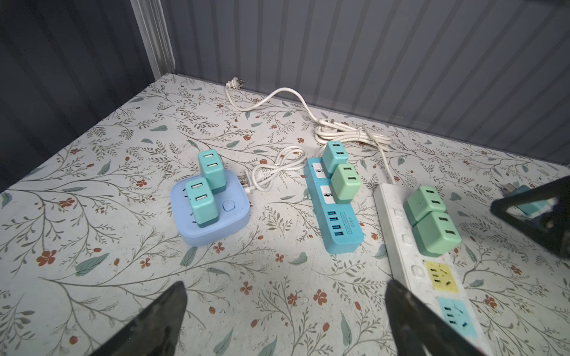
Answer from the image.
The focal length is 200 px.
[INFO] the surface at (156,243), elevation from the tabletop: 0.00 m
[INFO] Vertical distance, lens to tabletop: 0.27 m
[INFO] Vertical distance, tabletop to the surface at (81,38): 0.11 m
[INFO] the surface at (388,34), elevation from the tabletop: 0.17 m
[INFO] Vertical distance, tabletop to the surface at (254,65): 0.05 m
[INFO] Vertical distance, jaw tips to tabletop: 0.17 m
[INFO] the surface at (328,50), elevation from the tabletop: 0.12 m
